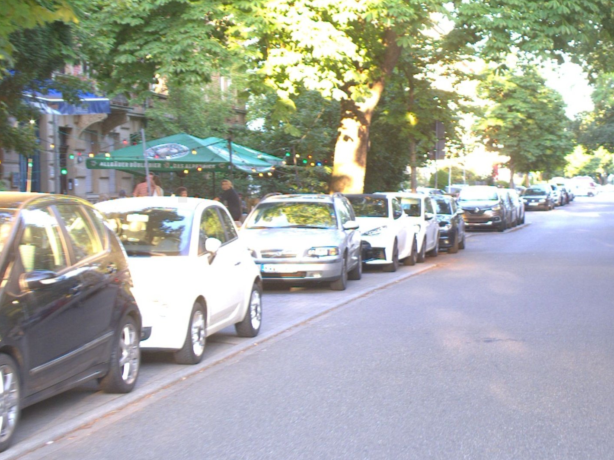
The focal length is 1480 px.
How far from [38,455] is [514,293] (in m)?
11.8

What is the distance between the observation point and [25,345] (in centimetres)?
934

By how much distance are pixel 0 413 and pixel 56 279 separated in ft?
3.70

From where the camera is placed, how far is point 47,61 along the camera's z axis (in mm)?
20863

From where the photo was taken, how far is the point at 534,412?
10145mm

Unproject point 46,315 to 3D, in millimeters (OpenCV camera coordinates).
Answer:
(-1709, 557, 9673)

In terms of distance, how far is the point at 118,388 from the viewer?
11.6m

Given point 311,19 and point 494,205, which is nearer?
point 311,19

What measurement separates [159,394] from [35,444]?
7.49 ft

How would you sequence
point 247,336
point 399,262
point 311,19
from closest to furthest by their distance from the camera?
point 247,336 < point 399,262 < point 311,19

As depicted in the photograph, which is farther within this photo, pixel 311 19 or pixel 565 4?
pixel 565 4

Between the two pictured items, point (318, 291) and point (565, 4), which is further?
point (565, 4)

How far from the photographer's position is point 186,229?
1386 centimetres

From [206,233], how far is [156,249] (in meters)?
0.52

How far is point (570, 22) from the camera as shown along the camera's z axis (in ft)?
100

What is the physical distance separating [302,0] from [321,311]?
13251 millimetres

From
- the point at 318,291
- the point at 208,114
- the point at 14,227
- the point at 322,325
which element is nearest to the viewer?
the point at 14,227

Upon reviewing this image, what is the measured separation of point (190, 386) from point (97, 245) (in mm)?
1518

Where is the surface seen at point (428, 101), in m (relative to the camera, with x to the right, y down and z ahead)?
(3.84, -4.05, 46.92)

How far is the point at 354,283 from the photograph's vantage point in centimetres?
2231

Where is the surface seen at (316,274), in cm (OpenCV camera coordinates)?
(14, 64, 2175)

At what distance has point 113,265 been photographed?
1091 cm

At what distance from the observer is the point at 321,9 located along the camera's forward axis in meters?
28.1
